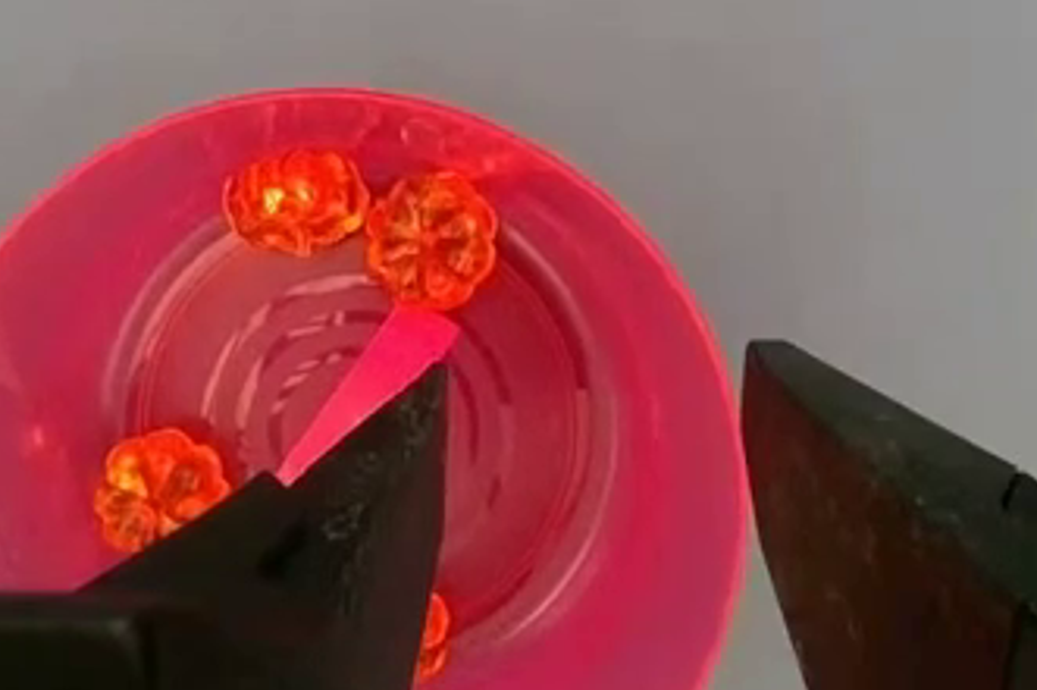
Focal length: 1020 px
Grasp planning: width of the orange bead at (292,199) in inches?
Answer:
Approximately 0.9 inches.
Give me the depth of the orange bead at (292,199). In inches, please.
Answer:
Approximately 6.4 inches.
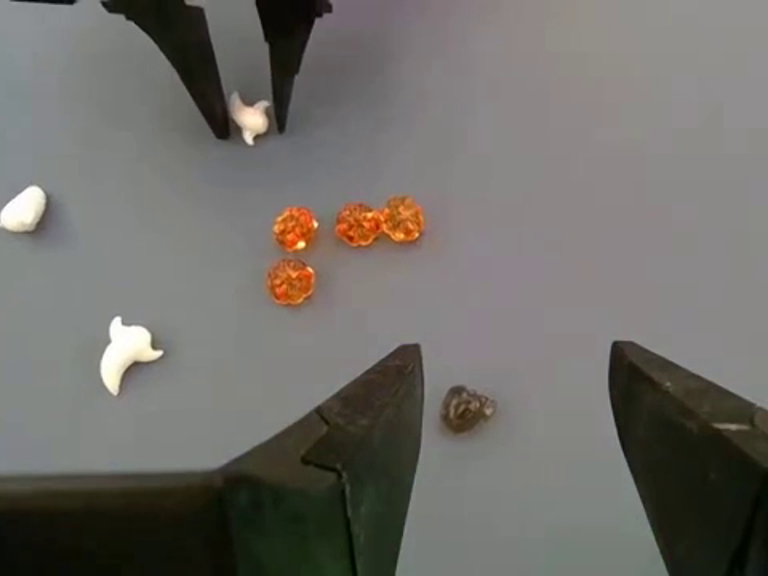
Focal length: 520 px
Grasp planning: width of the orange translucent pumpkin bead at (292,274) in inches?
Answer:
Approximately 0.9 inches.
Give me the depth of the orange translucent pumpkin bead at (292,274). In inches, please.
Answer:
Approximately 10.1 inches.
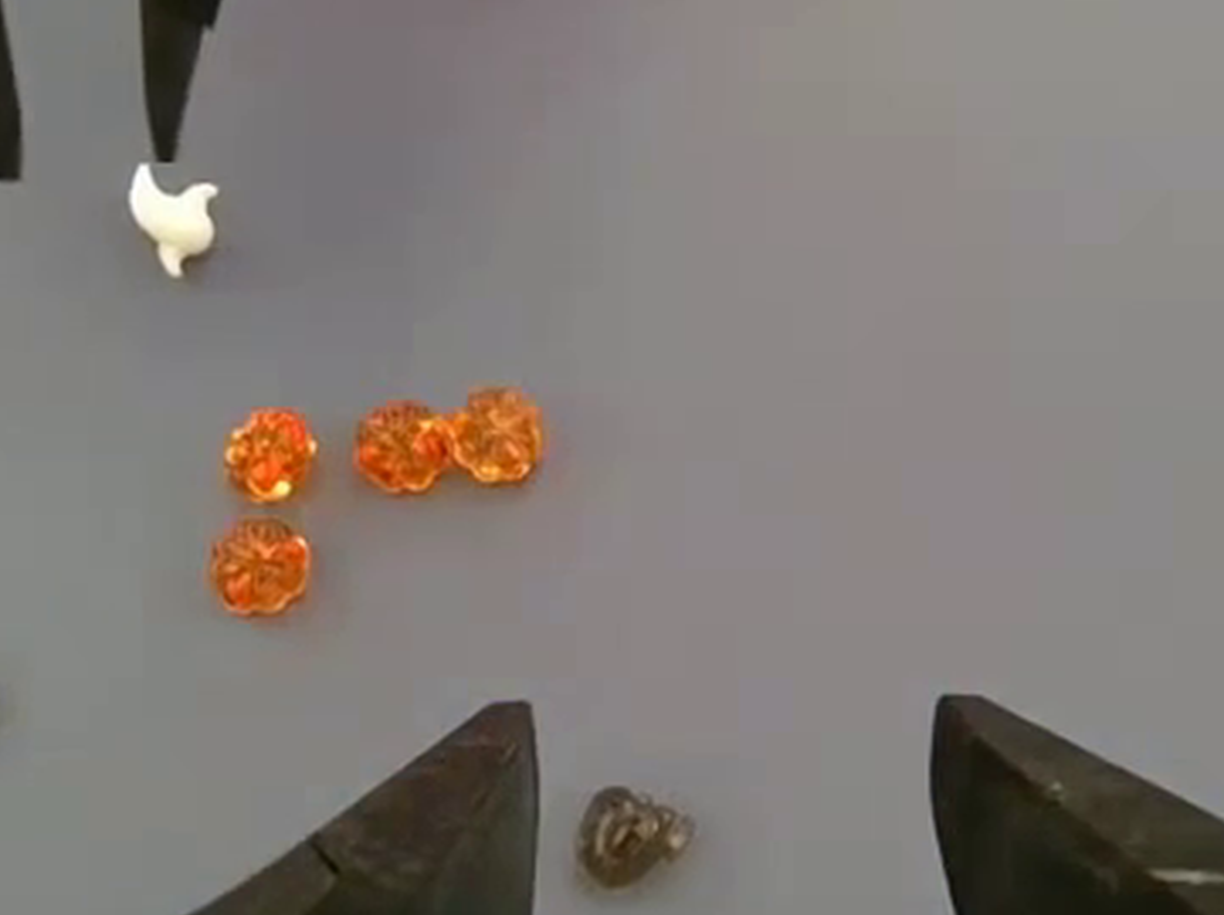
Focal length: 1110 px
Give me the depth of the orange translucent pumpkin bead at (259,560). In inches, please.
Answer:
Approximately 10.0 inches.
